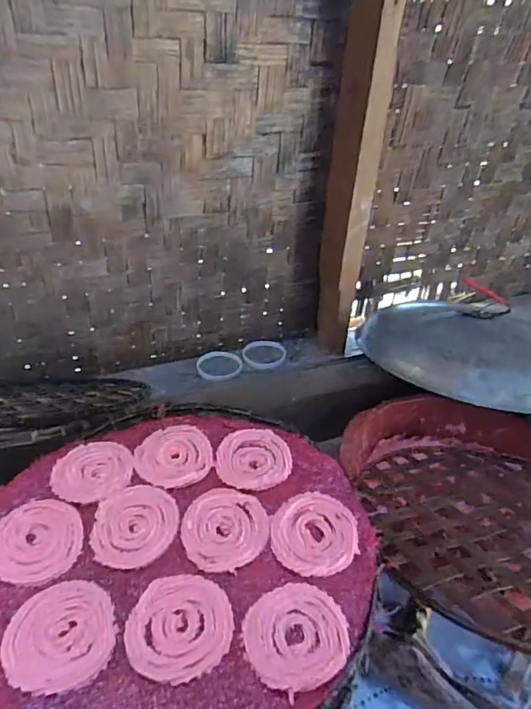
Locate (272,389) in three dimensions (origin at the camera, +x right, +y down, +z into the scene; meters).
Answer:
(0.013, 0.064, 0.868)

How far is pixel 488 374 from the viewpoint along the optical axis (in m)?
0.777

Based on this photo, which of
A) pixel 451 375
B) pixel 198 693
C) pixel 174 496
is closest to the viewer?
pixel 198 693

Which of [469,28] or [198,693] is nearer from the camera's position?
[198,693]

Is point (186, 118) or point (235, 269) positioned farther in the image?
point (235, 269)

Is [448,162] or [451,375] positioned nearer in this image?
[451,375]

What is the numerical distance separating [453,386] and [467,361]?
0.165 ft

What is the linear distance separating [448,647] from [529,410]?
14.39 inches

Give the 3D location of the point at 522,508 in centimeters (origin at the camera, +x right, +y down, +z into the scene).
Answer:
(37.1, 22.2, 69.6)

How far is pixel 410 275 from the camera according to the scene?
1.106 metres

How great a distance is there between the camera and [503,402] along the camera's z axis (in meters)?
0.767

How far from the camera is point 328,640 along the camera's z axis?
0.383 m

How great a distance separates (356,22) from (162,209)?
392 mm

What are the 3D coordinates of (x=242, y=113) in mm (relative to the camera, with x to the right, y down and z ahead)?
(-35, -369, 739)

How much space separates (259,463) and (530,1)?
35.10 inches

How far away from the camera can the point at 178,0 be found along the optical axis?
0.627 m

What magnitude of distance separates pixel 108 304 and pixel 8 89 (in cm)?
34.7

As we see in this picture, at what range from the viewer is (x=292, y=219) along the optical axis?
34.92 inches

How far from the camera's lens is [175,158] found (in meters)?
0.739

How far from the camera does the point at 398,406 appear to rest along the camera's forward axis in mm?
887

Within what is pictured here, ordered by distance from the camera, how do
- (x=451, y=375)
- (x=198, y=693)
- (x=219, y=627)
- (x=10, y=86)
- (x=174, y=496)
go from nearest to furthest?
(x=198, y=693) < (x=219, y=627) < (x=174, y=496) < (x=10, y=86) < (x=451, y=375)

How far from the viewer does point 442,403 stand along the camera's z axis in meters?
0.866

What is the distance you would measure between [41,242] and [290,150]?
0.428 meters
